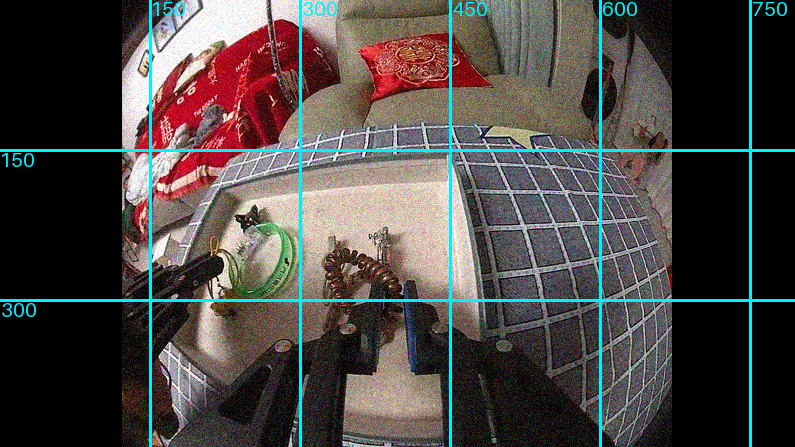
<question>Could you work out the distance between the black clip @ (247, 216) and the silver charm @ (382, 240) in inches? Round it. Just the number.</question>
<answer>6</answer>
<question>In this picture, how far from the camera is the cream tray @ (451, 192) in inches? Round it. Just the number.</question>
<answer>7</answer>
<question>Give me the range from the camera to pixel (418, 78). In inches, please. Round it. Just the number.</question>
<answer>21</answer>
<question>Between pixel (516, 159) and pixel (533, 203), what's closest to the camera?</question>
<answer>pixel (533, 203)</answer>
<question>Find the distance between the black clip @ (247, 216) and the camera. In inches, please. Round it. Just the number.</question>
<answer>7</answer>
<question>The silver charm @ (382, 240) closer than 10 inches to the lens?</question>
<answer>yes</answer>
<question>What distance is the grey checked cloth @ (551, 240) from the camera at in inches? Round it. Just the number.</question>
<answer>6</answer>
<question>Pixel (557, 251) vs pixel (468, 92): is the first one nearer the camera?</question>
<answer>yes</answer>
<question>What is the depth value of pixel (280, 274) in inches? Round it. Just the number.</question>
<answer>6</answer>
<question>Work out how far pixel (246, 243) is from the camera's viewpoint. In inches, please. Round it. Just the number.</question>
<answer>7</answer>
